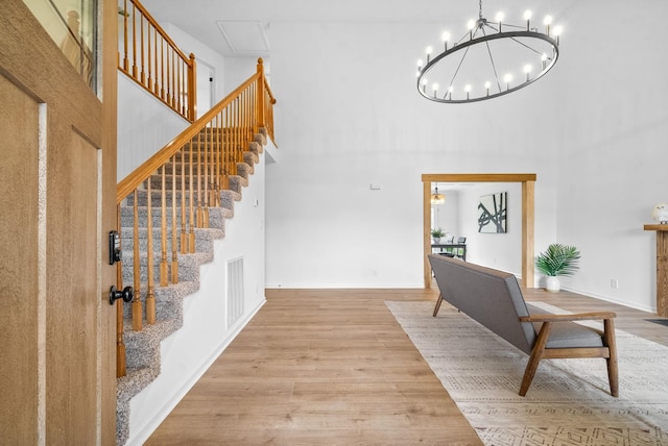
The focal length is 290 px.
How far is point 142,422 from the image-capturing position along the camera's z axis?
5.25ft

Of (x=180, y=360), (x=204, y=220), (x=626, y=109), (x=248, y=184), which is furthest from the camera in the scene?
(x=626, y=109)

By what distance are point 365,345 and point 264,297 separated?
204 centimetres

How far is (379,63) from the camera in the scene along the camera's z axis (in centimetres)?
539

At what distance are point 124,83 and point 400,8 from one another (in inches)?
174

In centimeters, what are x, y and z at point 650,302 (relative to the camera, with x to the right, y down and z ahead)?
(416, 105, 379)

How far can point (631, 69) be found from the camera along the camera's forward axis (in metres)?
4.01

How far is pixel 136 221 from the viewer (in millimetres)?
1582

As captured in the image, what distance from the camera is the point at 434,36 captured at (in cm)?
538

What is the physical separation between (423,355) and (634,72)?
4.90 meters

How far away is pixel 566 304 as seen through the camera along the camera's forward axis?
419 centimetres

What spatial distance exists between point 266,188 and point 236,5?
3146 millimetres

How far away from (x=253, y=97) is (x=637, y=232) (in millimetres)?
5621

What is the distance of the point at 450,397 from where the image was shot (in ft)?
6.38

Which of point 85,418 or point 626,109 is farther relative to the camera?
point 626,109

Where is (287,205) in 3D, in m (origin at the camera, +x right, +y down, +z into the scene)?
(-0.86, -0.32, 5.31)

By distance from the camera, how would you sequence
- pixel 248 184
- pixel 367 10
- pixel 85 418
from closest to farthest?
1. pixel 85 418
2. pixel 248 184
3. pixel 367 10

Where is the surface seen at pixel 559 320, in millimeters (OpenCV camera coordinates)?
(1463, 632, 1865)

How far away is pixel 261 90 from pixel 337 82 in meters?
1.75

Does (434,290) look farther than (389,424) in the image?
Yes

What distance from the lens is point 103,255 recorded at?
90 cm

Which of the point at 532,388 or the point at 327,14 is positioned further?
the point at 327,14

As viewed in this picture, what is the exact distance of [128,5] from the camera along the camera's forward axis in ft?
15.3
